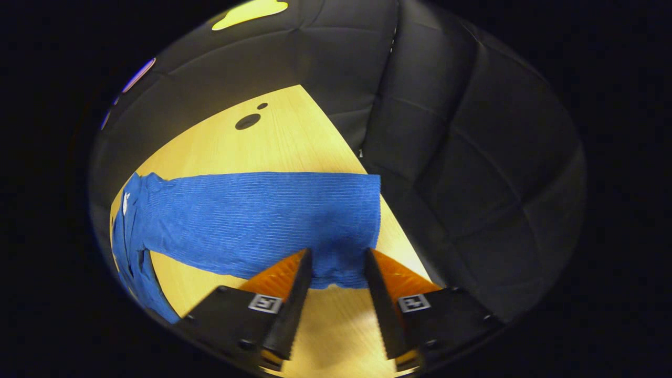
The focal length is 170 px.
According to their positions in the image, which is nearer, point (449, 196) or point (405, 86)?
point (405, 86)

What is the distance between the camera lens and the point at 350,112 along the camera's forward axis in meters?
0.540

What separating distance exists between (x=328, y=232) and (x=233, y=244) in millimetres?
102

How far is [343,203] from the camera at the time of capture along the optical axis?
0.551ft

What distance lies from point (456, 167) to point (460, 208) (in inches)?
6.81

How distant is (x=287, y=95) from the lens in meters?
0.327

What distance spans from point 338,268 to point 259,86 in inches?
18.83

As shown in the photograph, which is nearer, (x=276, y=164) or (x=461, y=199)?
(x=276, y=164)

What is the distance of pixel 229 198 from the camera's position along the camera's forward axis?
0.177 m

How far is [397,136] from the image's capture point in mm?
564

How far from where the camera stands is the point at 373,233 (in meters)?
0.151

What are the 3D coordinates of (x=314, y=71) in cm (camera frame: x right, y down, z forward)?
(-6.1, -37.4, 34.1)

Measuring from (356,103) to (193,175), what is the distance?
1.764 feet

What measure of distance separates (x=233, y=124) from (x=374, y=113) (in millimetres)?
485

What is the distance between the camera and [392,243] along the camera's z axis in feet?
0.480

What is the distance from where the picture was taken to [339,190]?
0.572ft

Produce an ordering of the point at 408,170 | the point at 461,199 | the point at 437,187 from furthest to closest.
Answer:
the point at 408,170 → the point at 437,187 → the point at 461,199

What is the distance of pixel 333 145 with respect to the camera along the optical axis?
0.222 m

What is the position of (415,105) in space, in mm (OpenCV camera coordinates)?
(245, -314, 423)

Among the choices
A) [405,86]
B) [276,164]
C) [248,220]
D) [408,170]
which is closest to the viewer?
[248,220]

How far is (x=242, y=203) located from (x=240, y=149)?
11.8cm

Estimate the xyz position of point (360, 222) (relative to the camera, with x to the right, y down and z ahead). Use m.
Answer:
(0.022, 0.032, 0.157)

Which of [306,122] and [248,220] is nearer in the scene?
[248,220]
